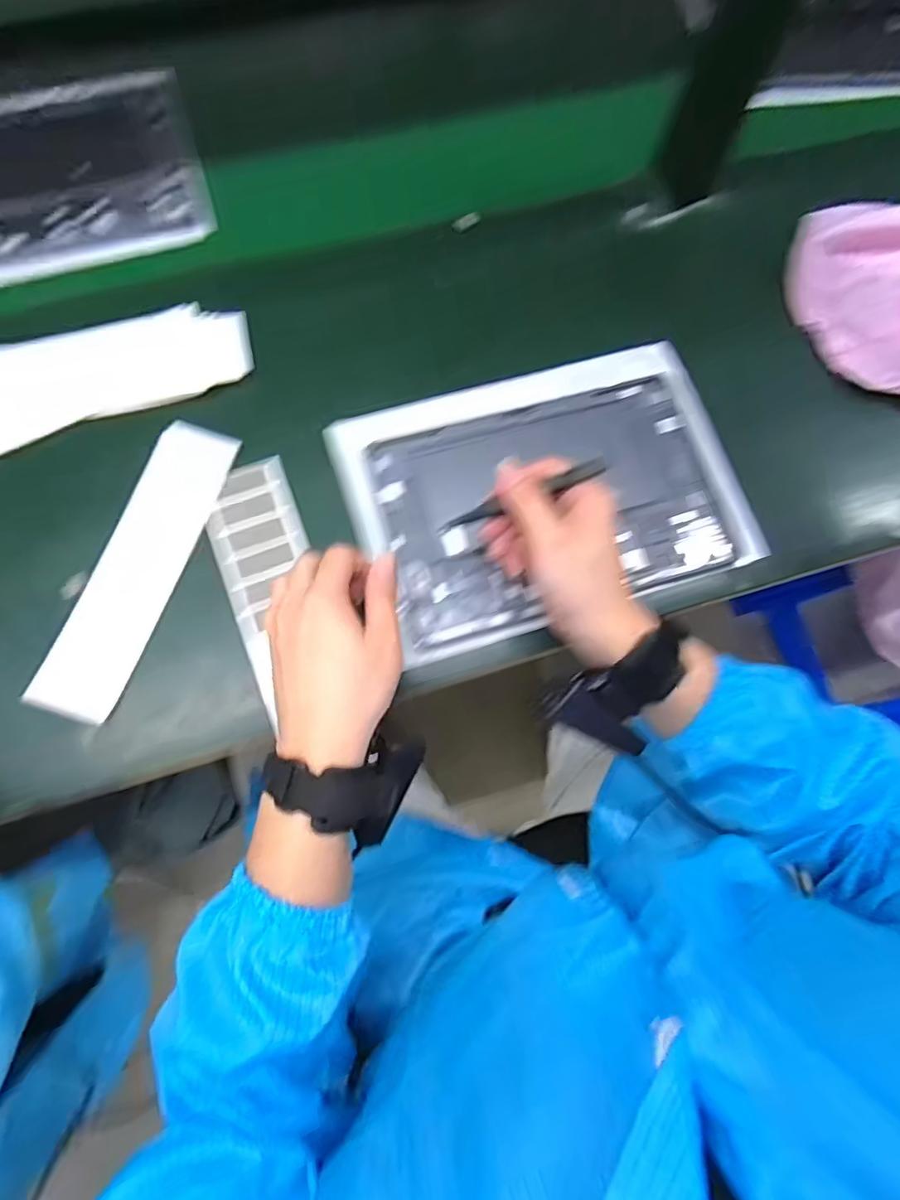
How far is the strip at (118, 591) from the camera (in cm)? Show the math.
Endpoints: (212, 431), (62, 716)
Actual span: about 23.4 cm
Apparent span = sqrt((212 - 62)^2 + (716 - 431)^2) = 322 px
Focal length: about 580 px
Depth = focal length * actual span / apparent span = 580 * 23.4 / 322 = 42.1 cm
